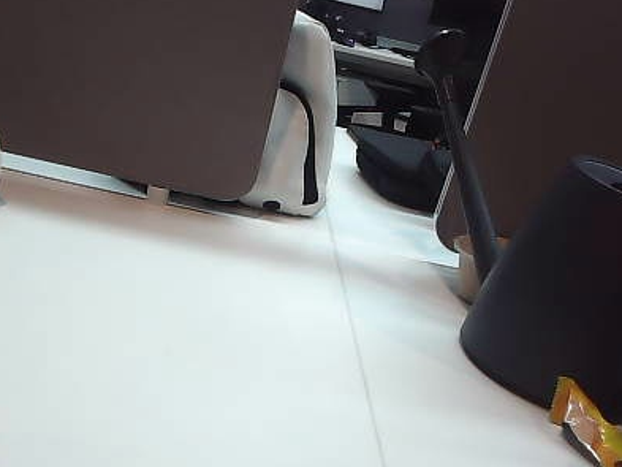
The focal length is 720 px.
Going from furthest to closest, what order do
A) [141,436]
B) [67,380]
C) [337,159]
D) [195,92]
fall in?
[337,159]
[195,92]
[67,380]
[141,436]

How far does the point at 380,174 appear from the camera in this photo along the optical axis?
1064 mm

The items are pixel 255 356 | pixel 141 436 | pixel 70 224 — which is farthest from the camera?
pixel 70 224

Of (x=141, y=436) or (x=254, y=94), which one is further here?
(x=254, y=94)

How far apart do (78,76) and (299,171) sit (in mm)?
263

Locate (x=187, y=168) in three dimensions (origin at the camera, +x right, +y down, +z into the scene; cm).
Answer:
(-13.0, -6.9, 75.5)

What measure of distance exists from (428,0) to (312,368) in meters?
4.02

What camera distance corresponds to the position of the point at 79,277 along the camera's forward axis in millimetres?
561

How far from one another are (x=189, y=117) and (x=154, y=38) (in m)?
0.08

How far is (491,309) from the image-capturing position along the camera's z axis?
600mm

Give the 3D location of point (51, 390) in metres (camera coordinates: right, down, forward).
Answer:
(-0.153, 0.093, 0.411)

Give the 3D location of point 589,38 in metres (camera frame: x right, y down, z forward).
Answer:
(0.266, -0.186, 0.731)

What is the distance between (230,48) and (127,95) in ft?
0.38

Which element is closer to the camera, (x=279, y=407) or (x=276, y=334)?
(x=279, y=407)

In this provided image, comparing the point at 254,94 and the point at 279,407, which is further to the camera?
the point at 254,94

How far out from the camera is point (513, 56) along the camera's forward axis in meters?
0.74

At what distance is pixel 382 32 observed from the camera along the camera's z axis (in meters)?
4.29

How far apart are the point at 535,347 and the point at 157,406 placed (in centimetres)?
29.6

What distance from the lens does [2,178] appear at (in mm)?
729

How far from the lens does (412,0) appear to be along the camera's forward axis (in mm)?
4233

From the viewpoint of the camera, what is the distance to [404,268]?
78.3 cm

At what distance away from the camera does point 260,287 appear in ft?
2.08

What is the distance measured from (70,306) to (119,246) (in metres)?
0.14
